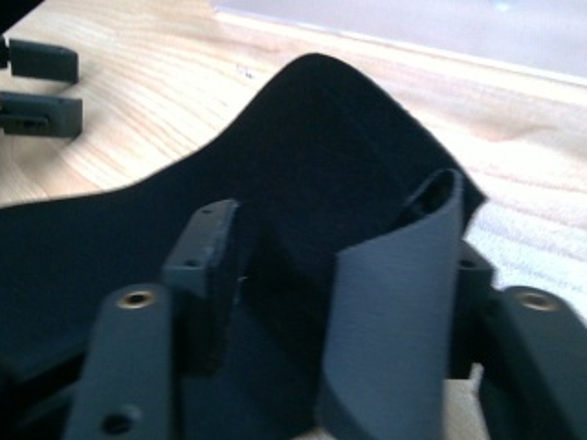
the surface at column 261, row 222 z distance from camera: 5.9 inches
the surface at column 560, row 274 distance to camera: 4.4 inches
the surface at column 465, row 323 / the surface at column 98, row 274 distance: 5.8 inches
the surface at column 98, row 274 depth: 6.6 inches
the surface at column 560, row 274 / the surface at column 501, row 382 distance: 2.6 inches
the surface at column 248, row 48 depth (from camera): 8.9 inches
